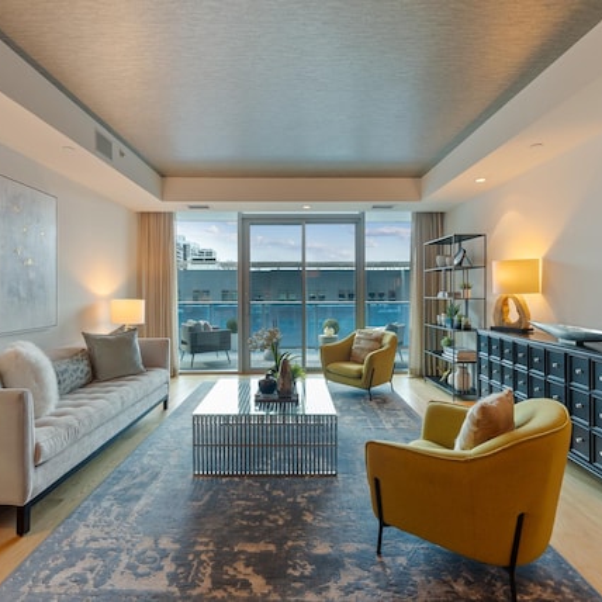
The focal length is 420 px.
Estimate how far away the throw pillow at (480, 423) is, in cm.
196.4
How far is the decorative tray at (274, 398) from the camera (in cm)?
341.3
